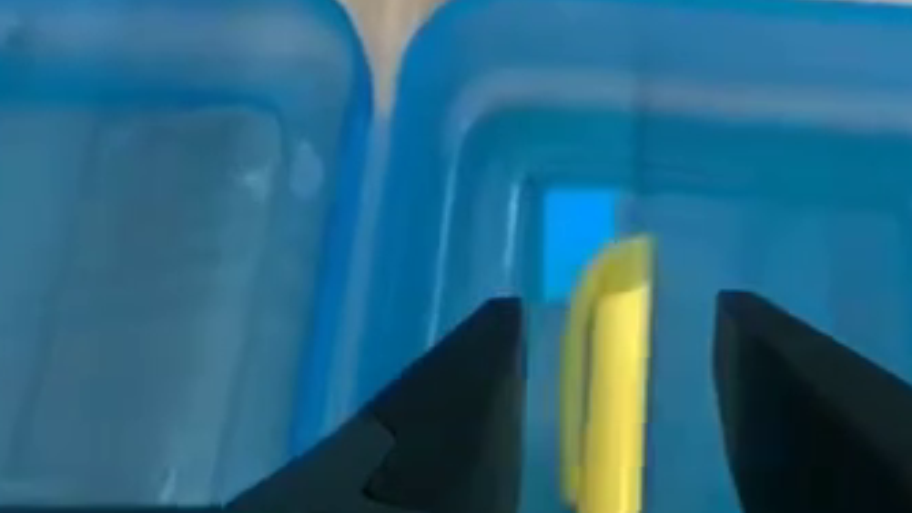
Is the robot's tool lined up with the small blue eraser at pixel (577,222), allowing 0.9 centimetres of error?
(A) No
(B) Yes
A
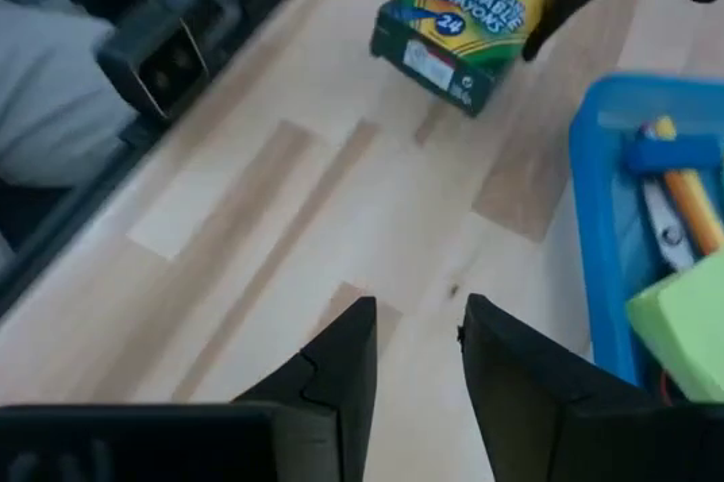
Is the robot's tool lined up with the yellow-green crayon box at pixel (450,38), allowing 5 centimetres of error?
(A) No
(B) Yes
A
